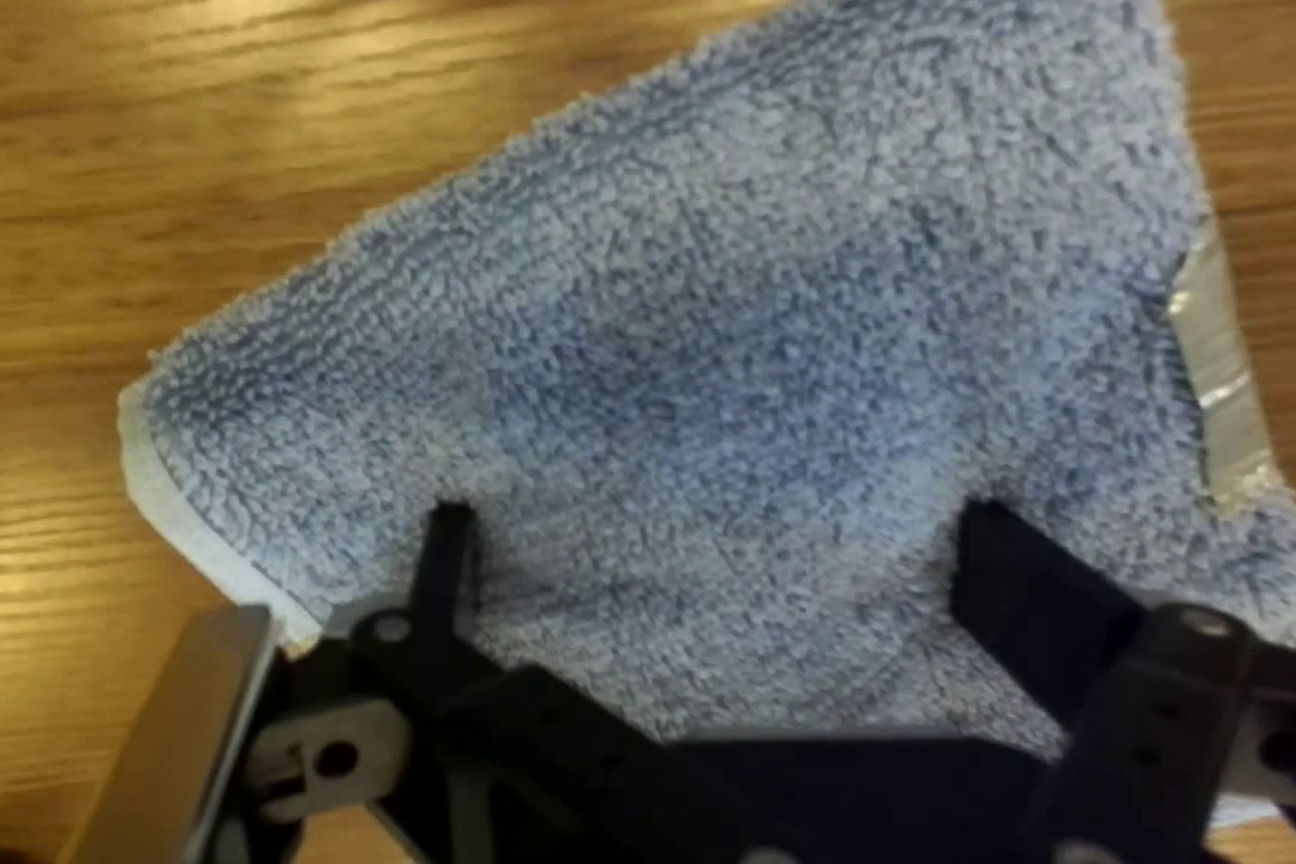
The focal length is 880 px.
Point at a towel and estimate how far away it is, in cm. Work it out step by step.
Location: (736, 335)
Opposite edges: (219, 586), (1228, 287)
Size in the image = sqrt((1228 - 219)^2 + (586 - 287)^2) = 1052 px
Actual size: about 18.3 cm
Depth = focal length * actual size / size in the image = 880 * 18.3 / 1052 = 15.3 cm
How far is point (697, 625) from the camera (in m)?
0.165
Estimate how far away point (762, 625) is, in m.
0.164
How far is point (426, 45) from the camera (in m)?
0.144
